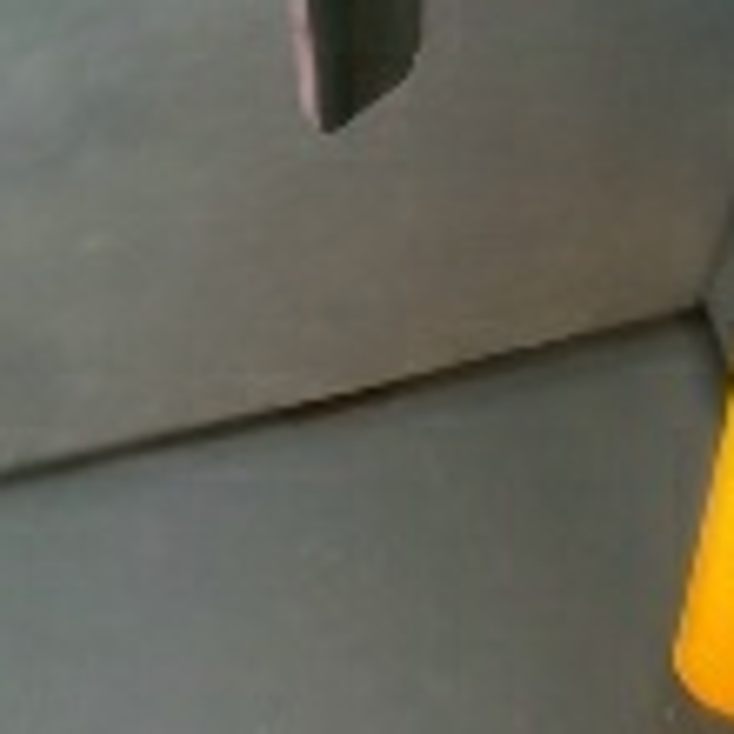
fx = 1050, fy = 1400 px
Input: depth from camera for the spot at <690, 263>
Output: Depth: 14.5 in.
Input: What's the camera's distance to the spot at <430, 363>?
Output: Roughly 14.4 in.
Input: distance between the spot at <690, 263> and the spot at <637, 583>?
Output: The distance is about 3.8 in.
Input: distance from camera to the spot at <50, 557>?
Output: 13.6 in from the camera.
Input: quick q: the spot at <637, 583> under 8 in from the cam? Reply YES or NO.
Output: NO
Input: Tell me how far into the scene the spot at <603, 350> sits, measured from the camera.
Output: Around 14.8 in.
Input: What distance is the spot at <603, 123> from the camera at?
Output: It's about 14.2 in away.
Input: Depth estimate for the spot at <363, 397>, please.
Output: The spot at <363, 397> sits about 14.6 in away.
